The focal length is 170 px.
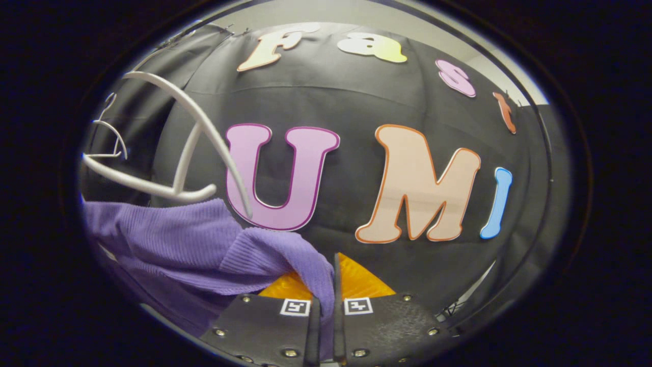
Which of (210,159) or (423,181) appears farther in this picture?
(210,159)

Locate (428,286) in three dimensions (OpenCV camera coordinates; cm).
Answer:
(32.2, 35.6, 34.8)

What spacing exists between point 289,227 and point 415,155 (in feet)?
1.126

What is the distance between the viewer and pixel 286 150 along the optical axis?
1.188 ft

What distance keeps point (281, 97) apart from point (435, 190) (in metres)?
0.467

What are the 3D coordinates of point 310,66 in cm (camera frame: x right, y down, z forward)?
(-4.7, -39.6, 34.5)

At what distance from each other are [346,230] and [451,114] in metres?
0.477

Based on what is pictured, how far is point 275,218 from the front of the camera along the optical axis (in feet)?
1.219

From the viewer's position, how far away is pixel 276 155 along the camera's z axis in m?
0.366

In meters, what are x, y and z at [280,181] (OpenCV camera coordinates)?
(-0.108, -0.017, 0.369)

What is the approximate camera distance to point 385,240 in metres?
0.349

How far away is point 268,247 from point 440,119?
0.486 m

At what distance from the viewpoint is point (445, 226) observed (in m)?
0.337

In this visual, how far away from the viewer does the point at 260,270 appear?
0.121m

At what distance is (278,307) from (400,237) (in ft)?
1.178

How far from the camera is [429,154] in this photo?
12.42 inches

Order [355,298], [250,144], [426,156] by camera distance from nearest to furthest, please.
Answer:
[355,298], [426,156], [250,144]

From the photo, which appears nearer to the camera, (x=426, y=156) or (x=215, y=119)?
(x=426, y=156)

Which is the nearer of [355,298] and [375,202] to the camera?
[355,298]

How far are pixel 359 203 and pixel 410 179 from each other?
12.9cm

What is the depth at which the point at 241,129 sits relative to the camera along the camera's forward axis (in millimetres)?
368

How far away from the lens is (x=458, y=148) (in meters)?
0.320

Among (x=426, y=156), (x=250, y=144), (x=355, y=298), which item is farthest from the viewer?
(x=250, y=144)
